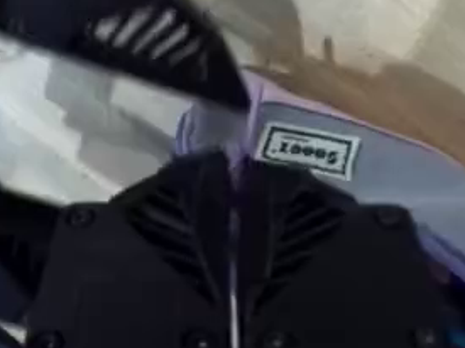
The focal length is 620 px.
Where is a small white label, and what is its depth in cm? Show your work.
Position in the image: (315, 149)
Opposite edges: (261, 137), (353, 159)
Size in pixels = √((353 - 261)² + (159 - 137)²) = 95 px
Physical size ≈ 3.6 cm
Depth = focal length · physical size / size in pixels = 620 · 3.6 / 95 = 23.5 cm
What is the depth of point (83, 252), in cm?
13.5
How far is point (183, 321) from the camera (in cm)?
11.6
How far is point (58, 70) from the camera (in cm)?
34.2
